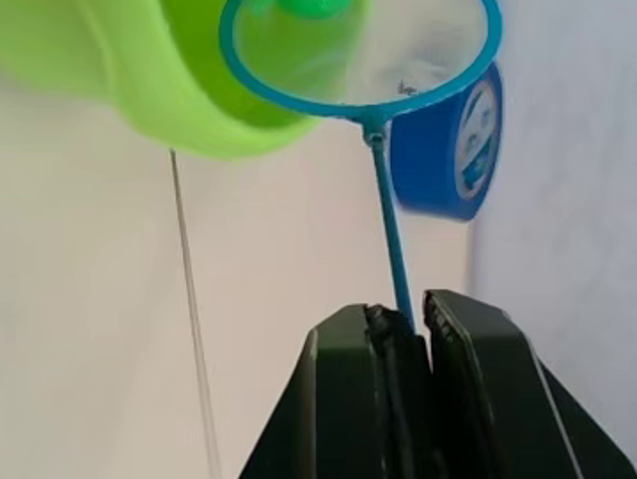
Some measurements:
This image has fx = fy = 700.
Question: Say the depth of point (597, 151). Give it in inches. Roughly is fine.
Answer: about 25 in

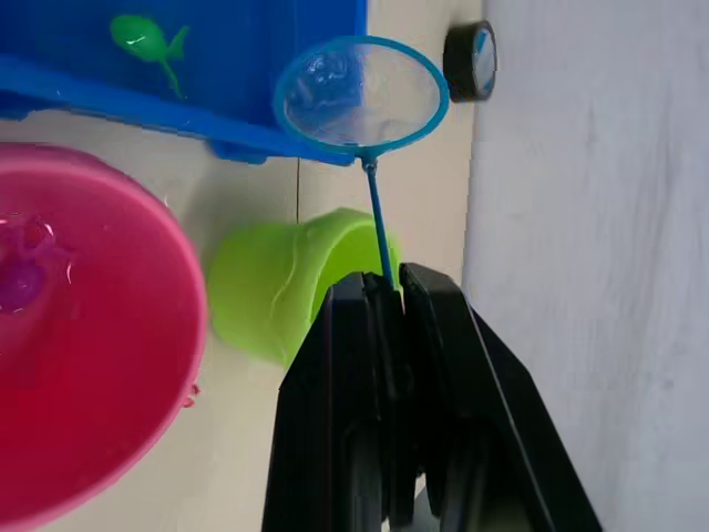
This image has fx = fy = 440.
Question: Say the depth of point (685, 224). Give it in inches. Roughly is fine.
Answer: about 21 in

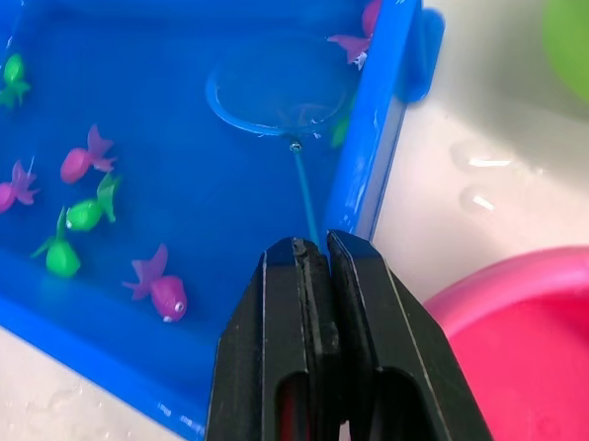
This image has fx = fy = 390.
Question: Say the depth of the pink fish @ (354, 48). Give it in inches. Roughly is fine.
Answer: about 7 in

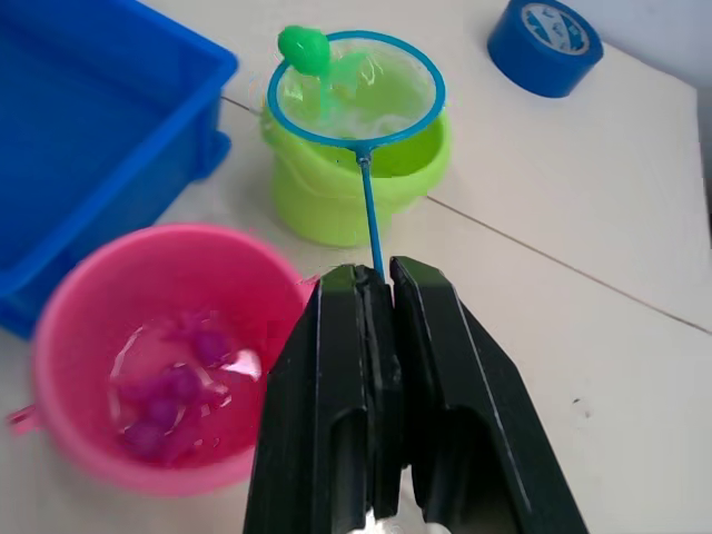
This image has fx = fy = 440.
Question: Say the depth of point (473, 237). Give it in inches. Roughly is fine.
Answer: about 15 in

